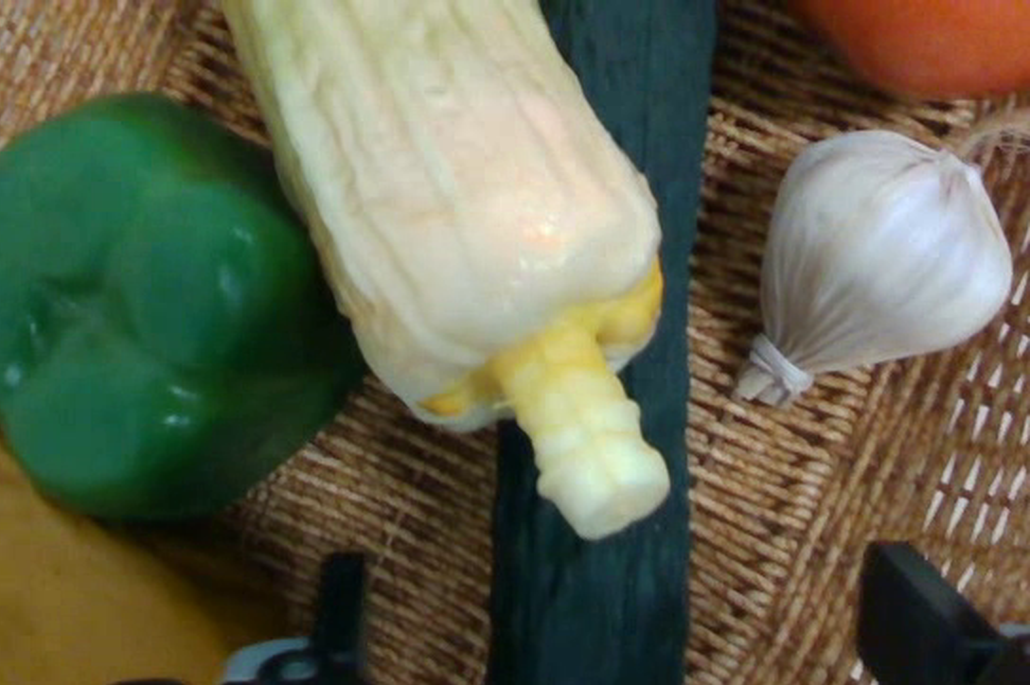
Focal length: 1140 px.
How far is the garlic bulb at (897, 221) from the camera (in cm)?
22.1
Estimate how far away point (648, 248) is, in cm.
17.0
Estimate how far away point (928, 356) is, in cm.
25.2
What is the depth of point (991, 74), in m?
0.216
